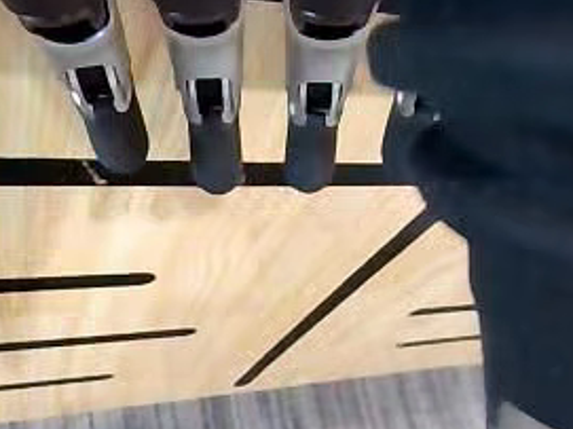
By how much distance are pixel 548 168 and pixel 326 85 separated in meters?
0.095

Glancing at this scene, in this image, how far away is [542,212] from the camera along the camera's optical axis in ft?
0.210

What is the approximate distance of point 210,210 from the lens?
0.910 ft

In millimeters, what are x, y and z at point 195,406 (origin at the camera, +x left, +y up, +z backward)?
(98, -205, -660)

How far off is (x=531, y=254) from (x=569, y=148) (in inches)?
0.44

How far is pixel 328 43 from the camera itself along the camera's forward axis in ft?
0.459

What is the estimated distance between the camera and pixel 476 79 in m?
0.066

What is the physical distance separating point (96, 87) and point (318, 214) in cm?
17.1

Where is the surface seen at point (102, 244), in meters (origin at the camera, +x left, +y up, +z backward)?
(0.081, -0.014, -0.282)

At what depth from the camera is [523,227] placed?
66 mm

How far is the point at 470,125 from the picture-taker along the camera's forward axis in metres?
0.070

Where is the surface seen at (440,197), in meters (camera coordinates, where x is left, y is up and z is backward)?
(-0.018, 0.002, -0.077)

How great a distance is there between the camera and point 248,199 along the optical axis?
27.6 cm

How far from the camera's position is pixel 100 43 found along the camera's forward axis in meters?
0.130

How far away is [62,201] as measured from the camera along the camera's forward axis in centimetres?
24.7
